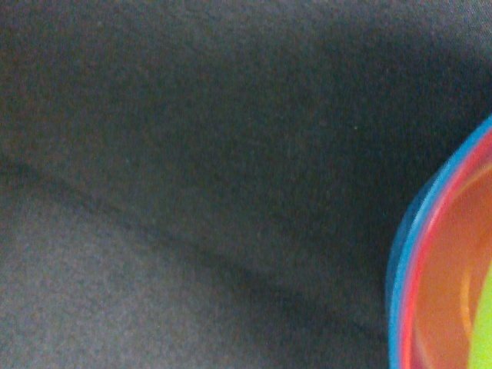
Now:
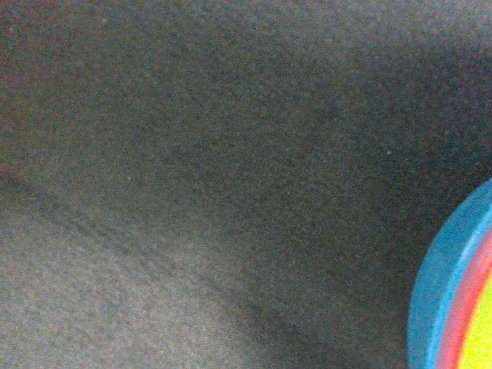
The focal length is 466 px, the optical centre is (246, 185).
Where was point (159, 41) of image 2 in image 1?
[149, 39]
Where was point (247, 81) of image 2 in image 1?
[228, 70]
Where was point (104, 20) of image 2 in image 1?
[99, 22]
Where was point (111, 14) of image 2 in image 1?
[105, 17]
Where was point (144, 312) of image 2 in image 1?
[148, 280]
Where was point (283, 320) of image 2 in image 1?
[269, 281]
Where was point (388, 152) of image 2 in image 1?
[355, 128]
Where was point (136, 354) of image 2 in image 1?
[141, 317]
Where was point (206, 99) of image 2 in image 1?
[192, 88]
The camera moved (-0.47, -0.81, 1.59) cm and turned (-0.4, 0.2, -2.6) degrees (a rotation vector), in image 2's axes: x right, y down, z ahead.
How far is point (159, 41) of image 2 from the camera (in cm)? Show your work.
Same point in image 1: (149, 39)
Lens distortion: small
Without the rotation = (149, 39) rotated by (0.4, -0.2, 2.6) degrees = (154, 31)
Parallax in y = 31 − 41 = -10 px
Pixels from centre = 31 − 185 = -154 px
Depth = (focal length × move down − pixels from centre × move ahead) / parallax = (466 × (-0.81) − (-154) × 1.59) / (-10) = (-377.46 − (-244.86)) / (-10) = -132.6 / (-10) = 13.3 cm
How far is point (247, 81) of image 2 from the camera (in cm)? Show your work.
Same point in image 1: (228, 70)
Lens distortion: small
Without the rotation = (228, 70) rotated by (0.4, -0.2, 2.6) degrees = (232, 66)
Parallax in x = 232 − 247 = -15 px
Pixels from centre = 232 − 246 = -14 px
Depth = (focal length × move right − pixels from centre × move ahead) / parallax = (466 × (-0.47) − (-14) × 1.59) / (-15) = (-219.02 − (-22.26)) / (-15) = -196.76 / (-15) = 13.1 cm
